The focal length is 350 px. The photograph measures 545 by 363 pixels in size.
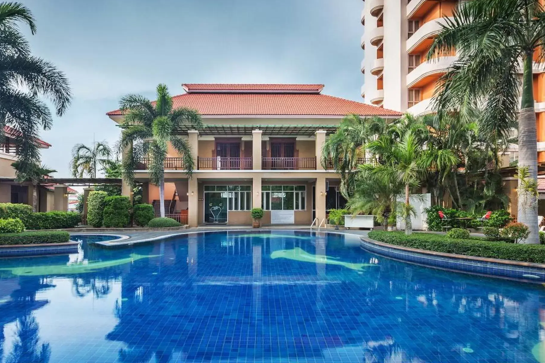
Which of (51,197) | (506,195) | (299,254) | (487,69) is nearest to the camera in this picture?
(487,69)

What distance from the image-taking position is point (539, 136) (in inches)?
934

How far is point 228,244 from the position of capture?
15.3m

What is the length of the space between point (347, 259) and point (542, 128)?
1966cm

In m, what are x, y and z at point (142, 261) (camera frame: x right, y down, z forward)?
(-4.17, 2.57, 10.93)

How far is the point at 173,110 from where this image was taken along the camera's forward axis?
66.0 feet

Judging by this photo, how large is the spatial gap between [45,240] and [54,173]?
49.6 ft

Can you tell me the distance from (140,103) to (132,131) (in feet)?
5.72

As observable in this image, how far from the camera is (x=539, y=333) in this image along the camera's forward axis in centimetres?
510

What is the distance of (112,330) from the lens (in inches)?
193

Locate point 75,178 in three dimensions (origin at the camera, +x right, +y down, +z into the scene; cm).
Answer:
(-1241, -12, 2172)

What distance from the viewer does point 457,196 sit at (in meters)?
18.4

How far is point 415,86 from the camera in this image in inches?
1039

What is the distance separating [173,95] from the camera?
28848 millimetres

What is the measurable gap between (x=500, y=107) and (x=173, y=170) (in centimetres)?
1737

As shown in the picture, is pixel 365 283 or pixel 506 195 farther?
pixel 506 195

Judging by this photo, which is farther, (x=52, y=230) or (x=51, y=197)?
(x=51, y=197)

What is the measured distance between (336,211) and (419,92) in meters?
11.8

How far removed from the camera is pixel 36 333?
4720 mm

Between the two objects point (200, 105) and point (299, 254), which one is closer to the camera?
point (299, 254)

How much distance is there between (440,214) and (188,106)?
17824 millimetres

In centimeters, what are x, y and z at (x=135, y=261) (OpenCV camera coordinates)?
(-436, 256, 1083)

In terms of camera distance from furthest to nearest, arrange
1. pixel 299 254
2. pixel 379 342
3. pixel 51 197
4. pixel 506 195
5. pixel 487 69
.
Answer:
pixel 51 197 → pixel 506 195 → pixel 299 254 → pixel 487 69 → pixel 379 342
